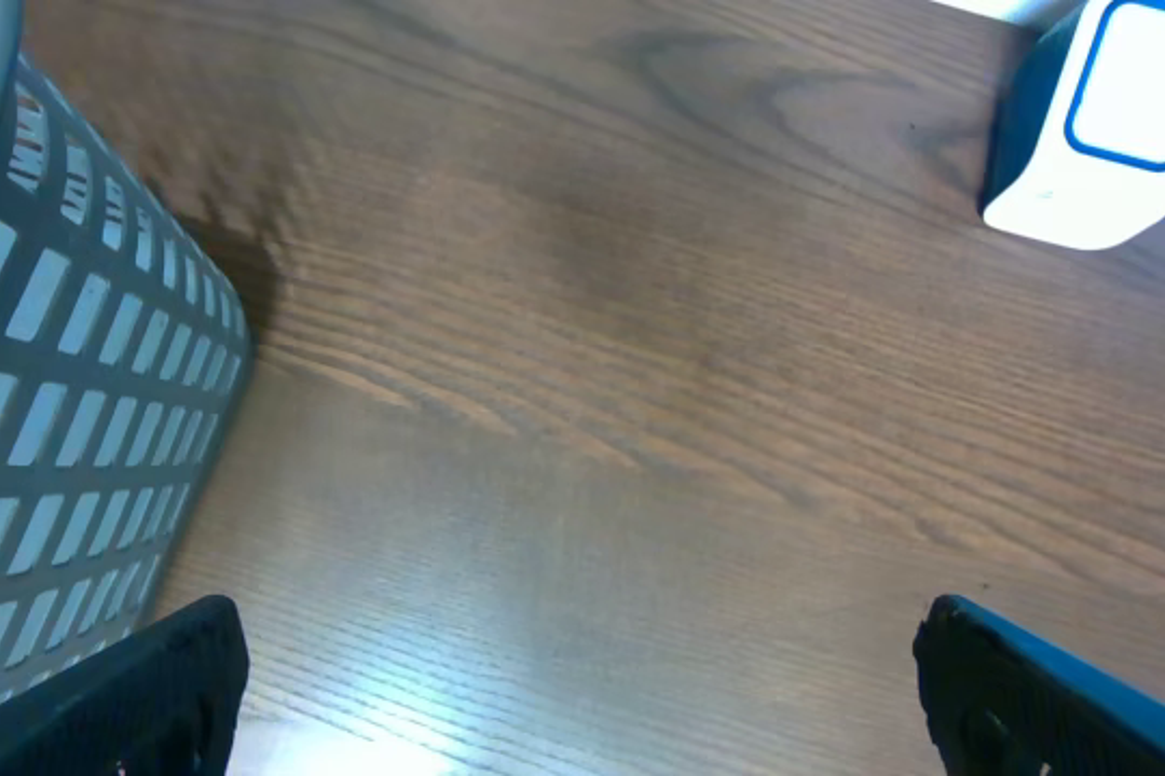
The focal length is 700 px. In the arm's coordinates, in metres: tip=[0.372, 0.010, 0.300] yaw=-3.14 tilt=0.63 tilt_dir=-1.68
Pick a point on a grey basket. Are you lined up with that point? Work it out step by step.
Grey basket: pixel (67, 352)
Spot straight below the gripper: (523, 539)
Offset right in the picture: about -0.144 m
Offset up in the picture: about 0.062 m
Picture right, in the arm's axes = (cos(yaw), sin(yaw)) = (cos(-3.14), sin(-3.14)) = (-1.000, -0.002)
Picture up, in the arm's axes = (-sin(yaw), cos(yaw)) = (0.002, -1.000)
Move = offset right * picture right + offset up * picture up = -0.144 * (-1.000, -0.002) + 0.062 * (0.002, -1.000) = (0.144, -0.062) m
New position = tip + move = (0.372, 0.010) + (0.144, -0.062) = (0.516, -0.052) m
Distance to move = sqrt(0.144^2 + (-0.062)^2) = 0.157 m
Lined up (within 0.02 m)? 0.157 >= 0.02, so no
